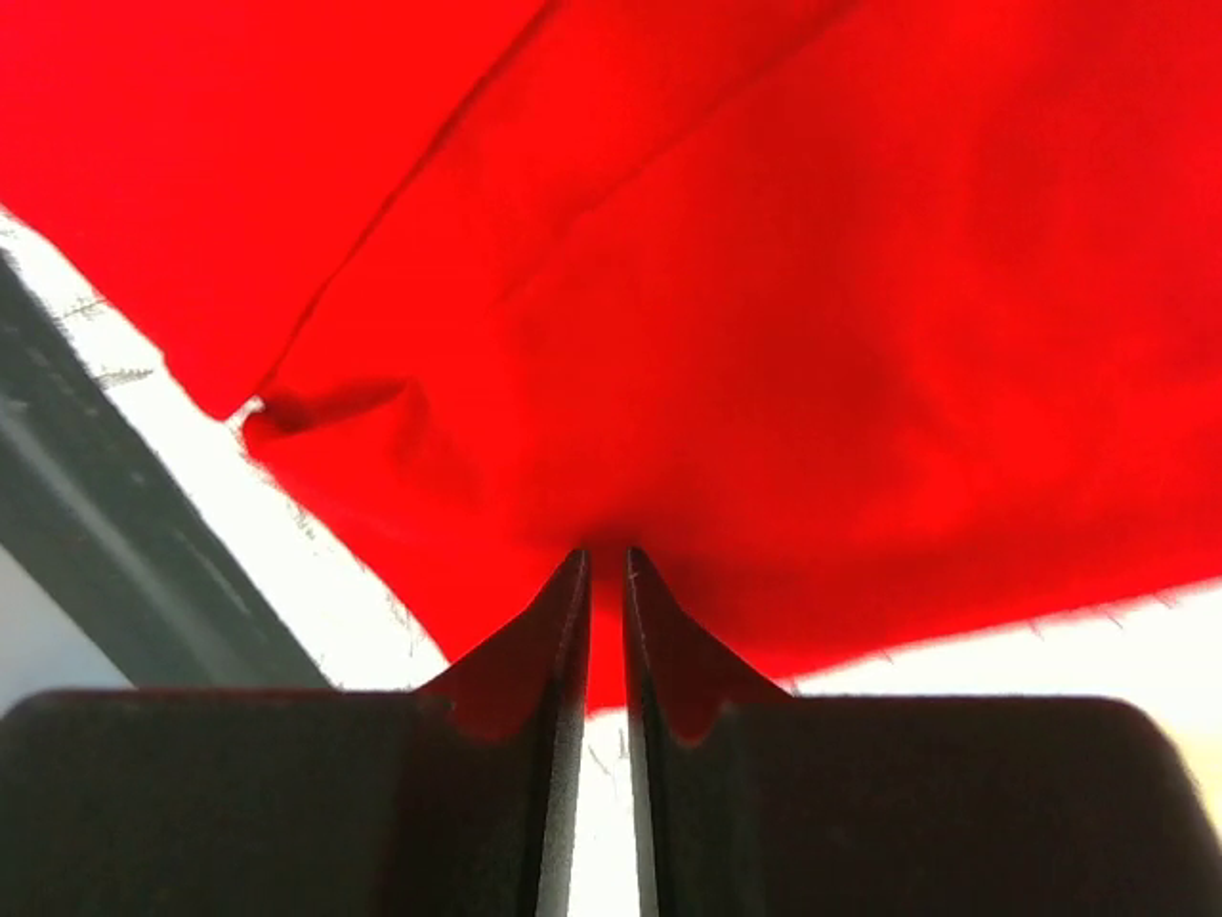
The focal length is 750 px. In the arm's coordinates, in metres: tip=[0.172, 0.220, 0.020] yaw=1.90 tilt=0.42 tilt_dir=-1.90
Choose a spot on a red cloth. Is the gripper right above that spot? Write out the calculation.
Red cloth: pixel (821, 300)
Spot straight below the gripper: (611, 551)
Gap right in the image ≈ 0.032 m
Gap up in the image ≈ 0.054 m
Image right, in the arm's axes = (cos(yaw), sin(yaw)) = (cos(1.90), sin(1.90)) = (-0.323, 0.946)
Image up, in the arm's axes = (-sin(yaw), cos(yaw)) = (-0.946, -0.323)
Move = gap right · image right + gap up · image up = 0.032 · (-0.323, 0.946) + 0.054 · (-0.946, -0.323) = (-0.061, 0.013) m
New position = tip + move = (0.172, 0.220) + (-0.061, 0.013) = (0.111, 0.233) m
Distance to move = √((-0.061)² + 0.013²) = 0.062 m
Lined up (within 0.02 m)? 0.062 ≥ 0.02, so no
